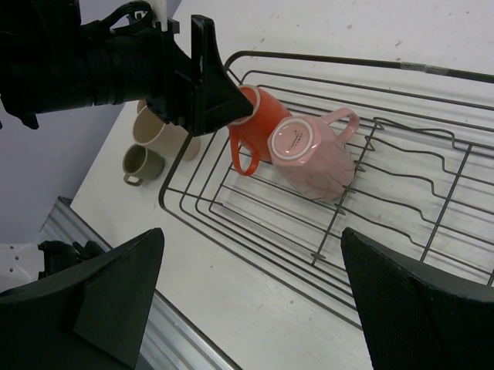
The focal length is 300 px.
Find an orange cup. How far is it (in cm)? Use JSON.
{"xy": [251, 131], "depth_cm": 38.4}
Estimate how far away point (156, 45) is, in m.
0.248
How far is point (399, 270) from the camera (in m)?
0.088
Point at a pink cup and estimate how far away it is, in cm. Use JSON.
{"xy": [311, 156], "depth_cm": 30.6}
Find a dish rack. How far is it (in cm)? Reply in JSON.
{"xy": [419, 196], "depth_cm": 36.5}
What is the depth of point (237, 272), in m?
0.457
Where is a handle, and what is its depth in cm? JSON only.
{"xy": [343, 112], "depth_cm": 35.4}
